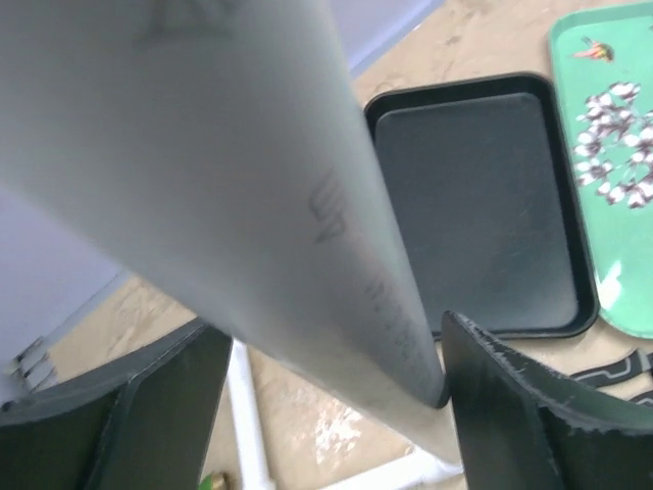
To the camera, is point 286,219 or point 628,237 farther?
point 628,237

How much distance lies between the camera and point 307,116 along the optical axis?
6.4 centimetres

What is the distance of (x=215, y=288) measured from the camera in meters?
0.07

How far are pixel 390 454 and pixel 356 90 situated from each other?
0.48m

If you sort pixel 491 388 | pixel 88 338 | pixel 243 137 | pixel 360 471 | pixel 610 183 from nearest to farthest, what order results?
1. pixel 243 137
2. pixel 491 388
3. pixel 360 471
4. pixel 610 183
5. pixel 88 338

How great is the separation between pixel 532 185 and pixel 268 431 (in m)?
0.39

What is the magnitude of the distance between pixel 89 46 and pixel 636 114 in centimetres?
59.5

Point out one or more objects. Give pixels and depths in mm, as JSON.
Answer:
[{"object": "slanted white PVC pipe", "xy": [257, 174], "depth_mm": 62}]

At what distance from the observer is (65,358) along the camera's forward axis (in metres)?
0.57

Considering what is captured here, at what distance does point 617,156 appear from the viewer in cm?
46.5

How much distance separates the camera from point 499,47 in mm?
596

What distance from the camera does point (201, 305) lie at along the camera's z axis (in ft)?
0.26

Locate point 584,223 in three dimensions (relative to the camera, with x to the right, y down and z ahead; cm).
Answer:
(27.3, -2.3, 44.3)

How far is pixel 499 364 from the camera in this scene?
0.09 meters

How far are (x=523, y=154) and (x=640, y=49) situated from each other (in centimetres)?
21.3

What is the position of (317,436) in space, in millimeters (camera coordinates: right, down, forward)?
(-8, 189, 433)

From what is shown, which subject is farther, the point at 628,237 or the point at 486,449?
the point at 628,237

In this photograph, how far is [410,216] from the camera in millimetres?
515
